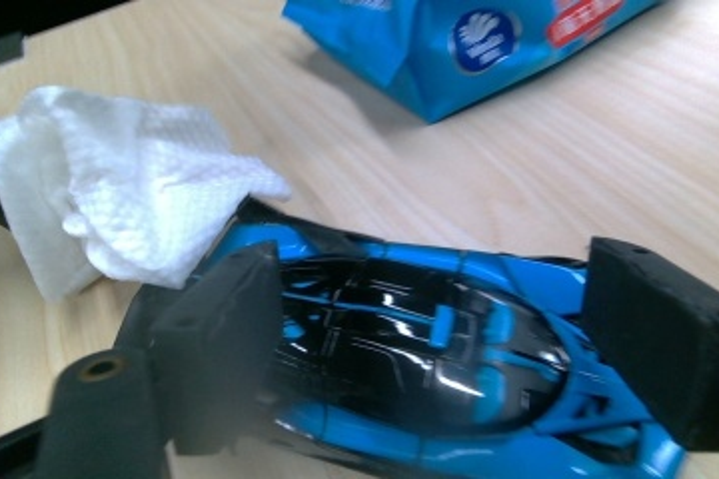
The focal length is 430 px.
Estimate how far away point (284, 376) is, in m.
0.111
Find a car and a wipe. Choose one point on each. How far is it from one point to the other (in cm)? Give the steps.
Car: pixel (438, 376), depth ~ 10.3 cm
Wipe: pixel (122, 184), depth ~ 13.0 cm
Difference in the image plane ~ 10.5 cm
Depth difference = 13.0 - 10.3 = 2.7 cm
Total distance = sqrt(difference in the image plane**2 + depth difference**2) = sqrt(10.5**2 + 2.7**2) = 10.8 cm
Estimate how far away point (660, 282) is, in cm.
7.5
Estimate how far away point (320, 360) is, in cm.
10.9
